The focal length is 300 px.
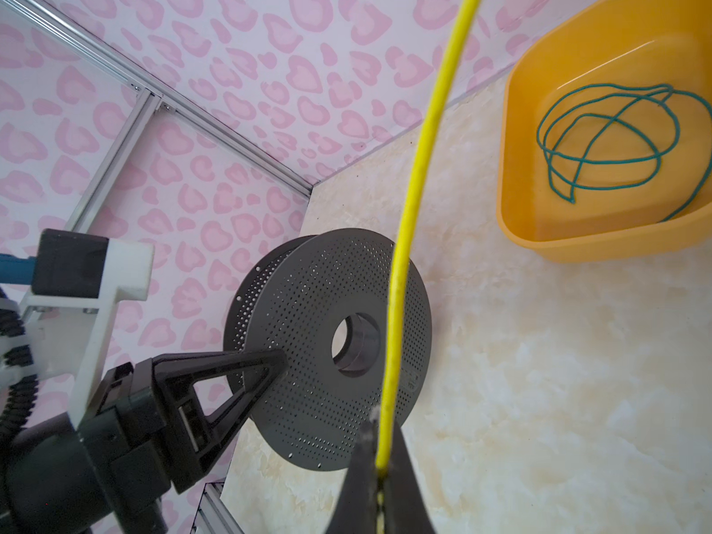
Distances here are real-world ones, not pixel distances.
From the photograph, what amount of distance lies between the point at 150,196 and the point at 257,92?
0.315 m

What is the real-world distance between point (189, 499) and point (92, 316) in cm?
70.2

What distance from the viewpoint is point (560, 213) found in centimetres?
29.4

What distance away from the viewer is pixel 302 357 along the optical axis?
0.243 metres

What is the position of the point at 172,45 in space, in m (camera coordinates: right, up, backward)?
(-0.348, 0.398, -0.604)

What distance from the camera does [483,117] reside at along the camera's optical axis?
0.436 metres

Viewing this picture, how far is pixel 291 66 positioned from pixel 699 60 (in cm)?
56.3

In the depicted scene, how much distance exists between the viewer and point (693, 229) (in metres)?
0.182

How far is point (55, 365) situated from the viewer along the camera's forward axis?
164 millimetres

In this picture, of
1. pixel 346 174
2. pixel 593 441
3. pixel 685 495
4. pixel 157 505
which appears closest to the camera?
pixel 157 505

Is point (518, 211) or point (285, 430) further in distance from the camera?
point (518, 211)

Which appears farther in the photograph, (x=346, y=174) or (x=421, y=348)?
(x=346, y=174)

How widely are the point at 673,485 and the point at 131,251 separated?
0.363m

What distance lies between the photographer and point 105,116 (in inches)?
25.69

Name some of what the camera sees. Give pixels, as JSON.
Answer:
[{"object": "yellow cable", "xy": [408, 221]}]

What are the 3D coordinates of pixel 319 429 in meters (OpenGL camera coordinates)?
(-0.029, -0.127, -0.250)

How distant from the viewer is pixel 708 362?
18.7 centimetres

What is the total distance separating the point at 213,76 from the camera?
2.112ft
